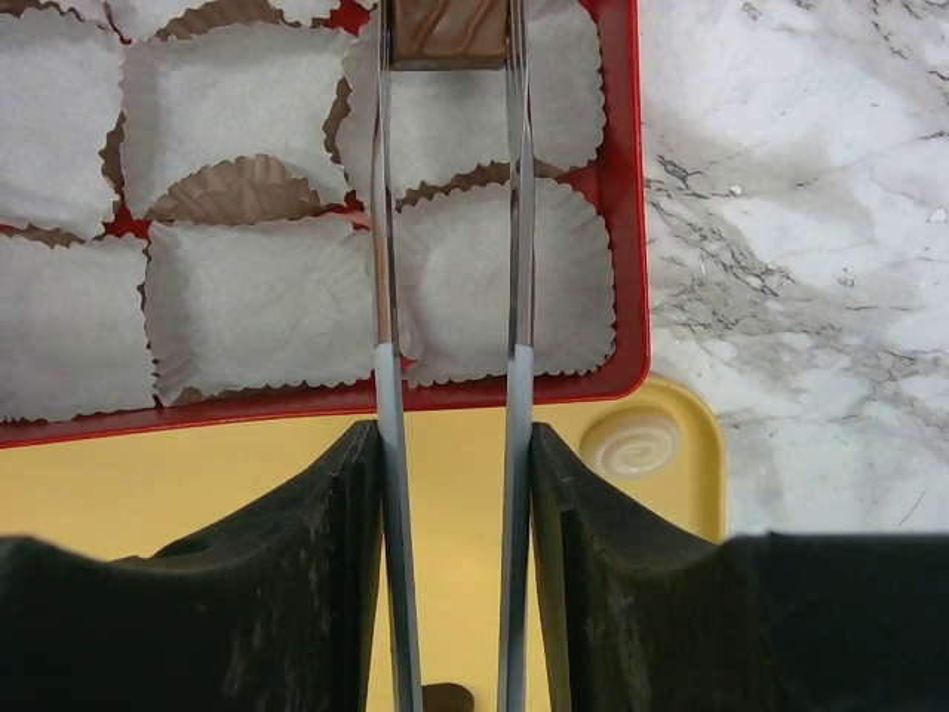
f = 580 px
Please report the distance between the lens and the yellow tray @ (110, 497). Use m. ~0.235 metres
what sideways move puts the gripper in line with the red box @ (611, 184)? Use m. Right: 0.050 metres
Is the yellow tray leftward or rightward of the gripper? Left
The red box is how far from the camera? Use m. ~0.193 metres
